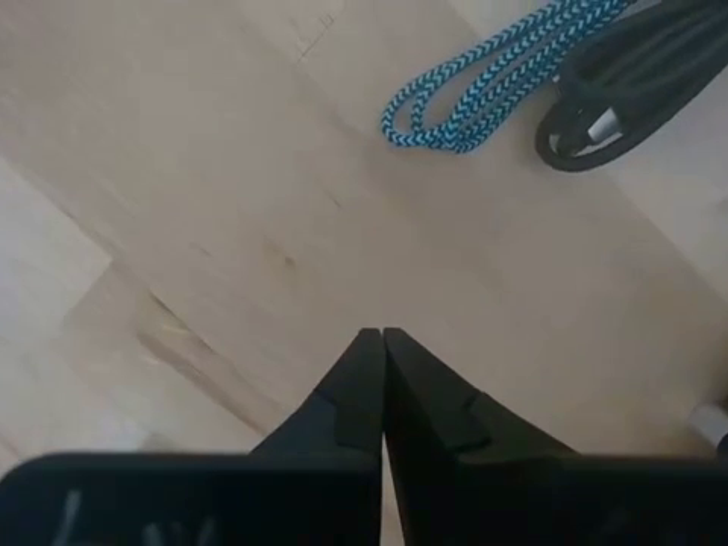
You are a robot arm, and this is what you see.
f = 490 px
Of the spot at pixel (615, 420) and the spot at pixel (434, 56), nearest the camera position is the spot at pixel (434, 56).
The Euclidean distance from the spot at pixel (85, 261) to the spot at pixel (674, 96) measures 0.194 meters.
As for the spot at pixel (674, 96) and the spot at pixel (114, 294), the farther away is the spot at pixel (114, 294).
